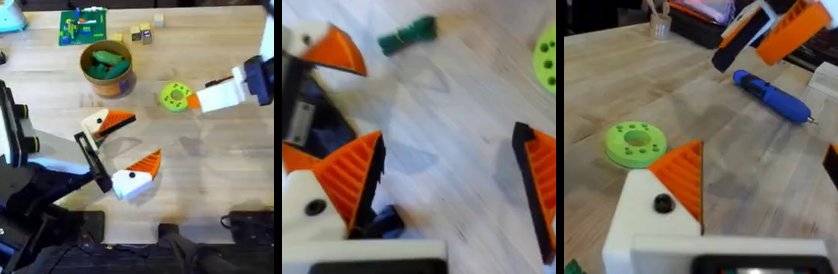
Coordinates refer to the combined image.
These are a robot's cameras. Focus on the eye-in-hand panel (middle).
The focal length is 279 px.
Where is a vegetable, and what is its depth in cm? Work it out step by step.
Pixel: (408, 34)
Opposite edges: (382, 49), (436, 24)
Size in pixels = √((436 − 382)² + (49 − 24)²) = 60 px
Actual size ≈ 9.6 cm
Depth = focal length × actual size ÷ size in pixels = 279 × 9.6 ÷ 60 = 44.6 cm
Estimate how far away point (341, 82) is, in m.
0.528
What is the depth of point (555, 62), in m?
0.320
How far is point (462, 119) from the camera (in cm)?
40.0
